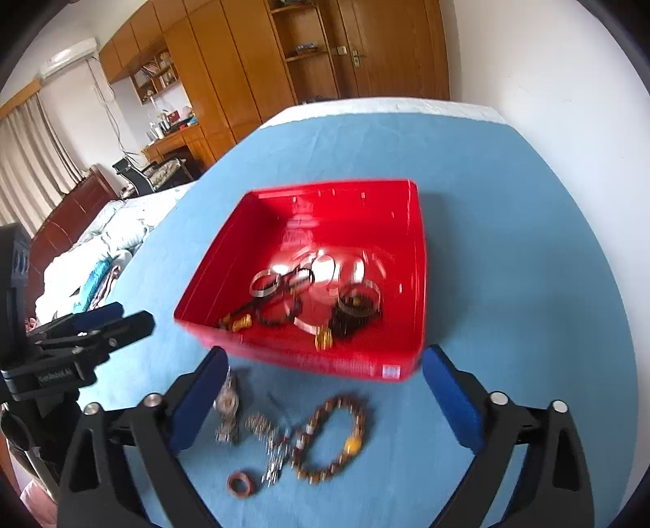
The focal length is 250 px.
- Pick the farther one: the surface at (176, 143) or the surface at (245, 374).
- the surface at (176, 143)
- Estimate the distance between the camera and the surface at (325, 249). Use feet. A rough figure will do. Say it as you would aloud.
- one foot
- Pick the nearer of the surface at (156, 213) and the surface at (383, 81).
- the surface at (156, 213)
